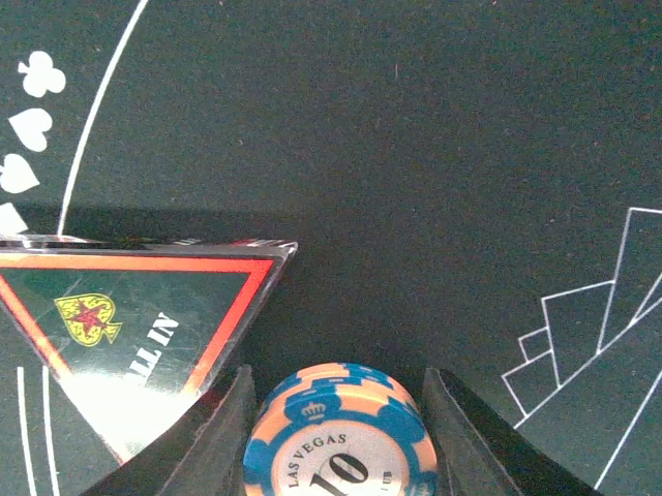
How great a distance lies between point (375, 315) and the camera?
0.097 meters

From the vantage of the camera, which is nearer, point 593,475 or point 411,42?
point 411,42

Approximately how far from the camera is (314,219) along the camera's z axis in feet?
0.302

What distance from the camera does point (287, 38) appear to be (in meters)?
0.085

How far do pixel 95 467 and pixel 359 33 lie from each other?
12.2 cm

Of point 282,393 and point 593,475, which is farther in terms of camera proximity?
point 593,475

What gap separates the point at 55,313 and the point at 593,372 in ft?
0.416

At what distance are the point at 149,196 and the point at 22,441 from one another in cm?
7.1

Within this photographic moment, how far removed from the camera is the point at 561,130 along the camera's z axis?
0.090m

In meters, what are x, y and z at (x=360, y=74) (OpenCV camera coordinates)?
(0.007, -0.038, 0.087)

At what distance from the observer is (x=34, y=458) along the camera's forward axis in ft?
0.333

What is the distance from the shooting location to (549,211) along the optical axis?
0.093 m

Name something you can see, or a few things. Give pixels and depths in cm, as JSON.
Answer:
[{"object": "blue-and-orange round poker chip", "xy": [336, 408], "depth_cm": 8.1}, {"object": "red-edged triangular marker", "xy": [134, 320], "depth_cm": 8.5}, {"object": "round black felt mat", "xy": [414, 155], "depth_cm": 9.0}]

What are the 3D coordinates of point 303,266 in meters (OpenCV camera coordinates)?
(-0.005, 0.004, 0.094)

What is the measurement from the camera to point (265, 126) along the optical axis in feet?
0.289

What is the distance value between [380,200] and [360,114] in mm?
19

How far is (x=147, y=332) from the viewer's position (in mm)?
86
